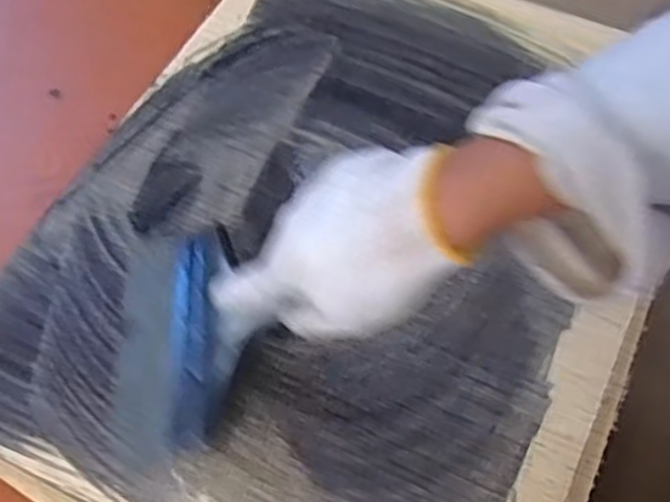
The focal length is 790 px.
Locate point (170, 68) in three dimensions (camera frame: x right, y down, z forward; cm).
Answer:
(-14.2, -15.6, 69.1)

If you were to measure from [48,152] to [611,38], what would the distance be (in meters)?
0.51

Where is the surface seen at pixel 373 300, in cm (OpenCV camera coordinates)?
(2.0, 2.6, 41.2)

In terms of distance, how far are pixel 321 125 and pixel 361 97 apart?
5.2 centimetres

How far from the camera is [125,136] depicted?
0.65 metres

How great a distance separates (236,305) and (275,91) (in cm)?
25.0

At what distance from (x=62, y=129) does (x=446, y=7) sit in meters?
0.37

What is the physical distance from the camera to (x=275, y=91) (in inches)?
26.74

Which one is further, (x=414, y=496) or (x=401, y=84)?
(x=401, y=84)

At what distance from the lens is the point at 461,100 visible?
676 millimetres

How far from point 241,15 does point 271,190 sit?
7.80 inches

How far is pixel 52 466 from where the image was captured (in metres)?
0.50

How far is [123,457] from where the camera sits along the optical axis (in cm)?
50.5

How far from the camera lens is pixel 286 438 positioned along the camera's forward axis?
51.7 centimetres

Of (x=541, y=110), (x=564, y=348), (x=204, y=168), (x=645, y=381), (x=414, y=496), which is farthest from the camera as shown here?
(x=645, y=381)

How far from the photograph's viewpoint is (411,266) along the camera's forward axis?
1.316 feet

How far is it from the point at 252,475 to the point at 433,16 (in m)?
0.45

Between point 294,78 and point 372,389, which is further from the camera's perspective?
point 294,78

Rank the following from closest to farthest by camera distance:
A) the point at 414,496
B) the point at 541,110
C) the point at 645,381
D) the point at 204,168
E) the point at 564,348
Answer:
the point at 541,110, the point at 414,496, the point at 564,348, the point at 204,168, the point at 645,381

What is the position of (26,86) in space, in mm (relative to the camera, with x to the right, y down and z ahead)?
(-288, -152, 743)

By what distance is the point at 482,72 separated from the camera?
693 millimetres

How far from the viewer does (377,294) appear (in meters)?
0.41

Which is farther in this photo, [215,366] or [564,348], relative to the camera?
[564,348]
